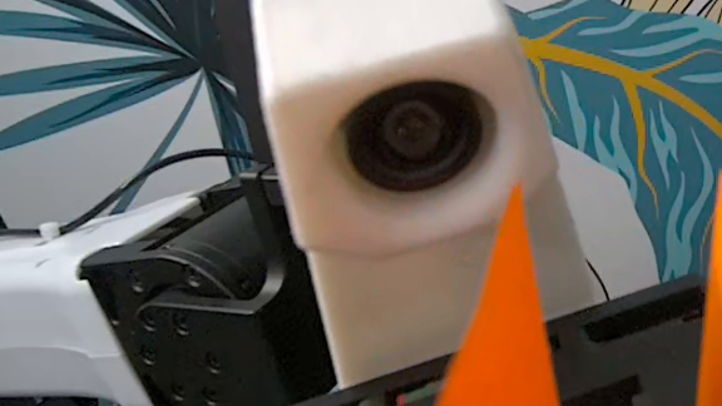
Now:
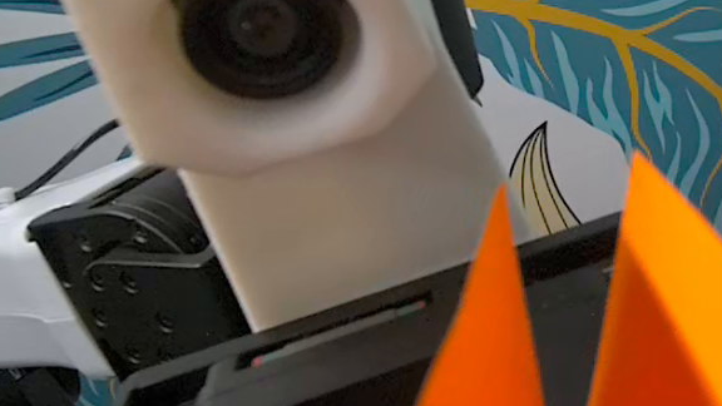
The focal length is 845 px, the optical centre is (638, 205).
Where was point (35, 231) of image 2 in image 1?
[87, 269]
